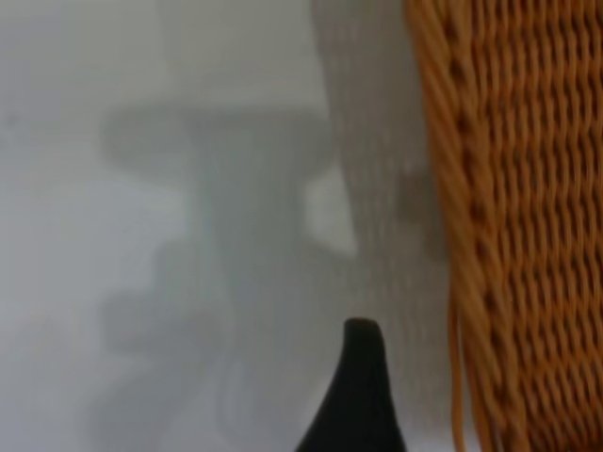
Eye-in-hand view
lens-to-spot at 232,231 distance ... 26.4 cm
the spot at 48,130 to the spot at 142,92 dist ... 4.3 cm
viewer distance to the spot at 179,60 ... 25.7 cm
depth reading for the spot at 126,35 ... 25.4 cm
